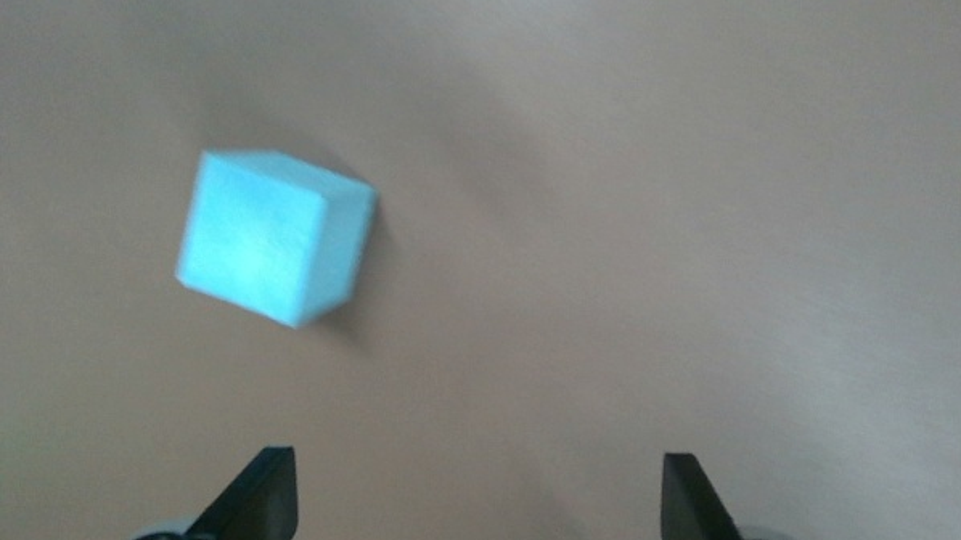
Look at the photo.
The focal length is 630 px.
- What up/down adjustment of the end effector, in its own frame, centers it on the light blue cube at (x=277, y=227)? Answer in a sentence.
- The up/down move of the end effector in its own frame that lines it up with the light blue cube at (x=277, y=227) is 2.5 inches up.
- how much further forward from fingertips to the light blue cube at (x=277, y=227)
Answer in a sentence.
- The remaining forward travel before the fingers are even with the light blue cube at (x=277, y=227) is 4.4 inches.
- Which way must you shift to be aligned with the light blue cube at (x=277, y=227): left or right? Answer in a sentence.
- With respect to the fingers, the light blue cube at (x=277, y=227) is located on the left.
